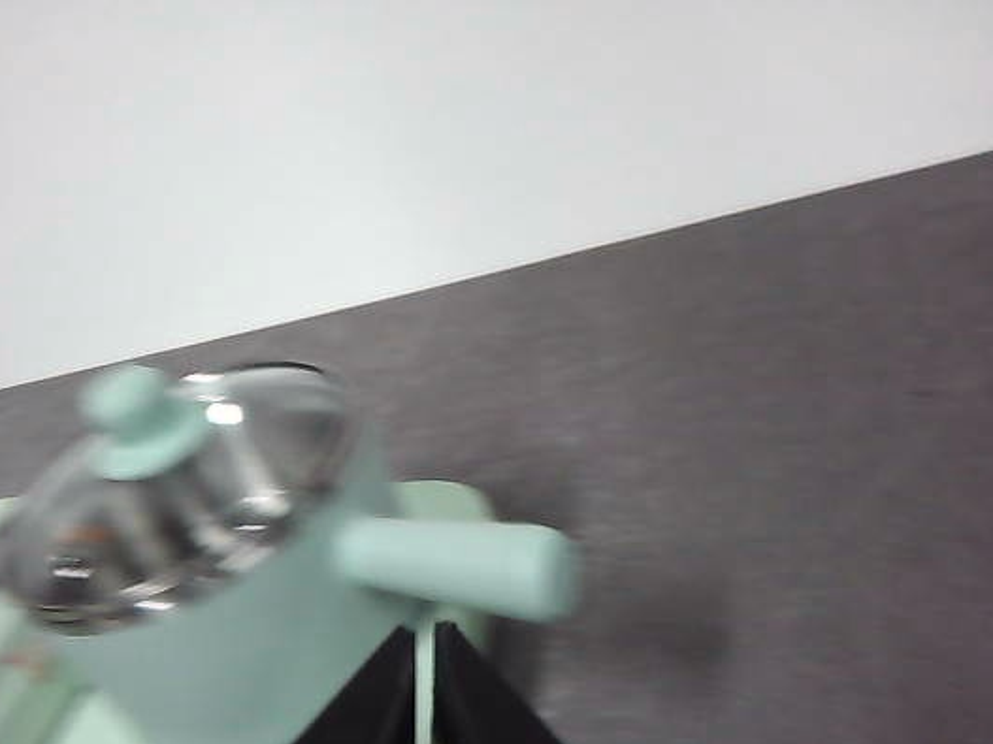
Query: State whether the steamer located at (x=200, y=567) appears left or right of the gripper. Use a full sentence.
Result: From the hand's current position, the steamer located at (x=200, y=567) is to the left.
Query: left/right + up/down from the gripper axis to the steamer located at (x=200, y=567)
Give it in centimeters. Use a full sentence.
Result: The sideways and vertical offset from the gripper's axis to the steamer located at (x=200, y=567) is 7.4 centimeters left and 6.8 centimeters down.
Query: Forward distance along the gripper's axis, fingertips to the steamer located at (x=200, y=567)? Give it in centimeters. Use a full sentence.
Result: The remaining forward travel before the fingers are even with the steamer located at (x=200, y=567) is 14.8 centimeters.
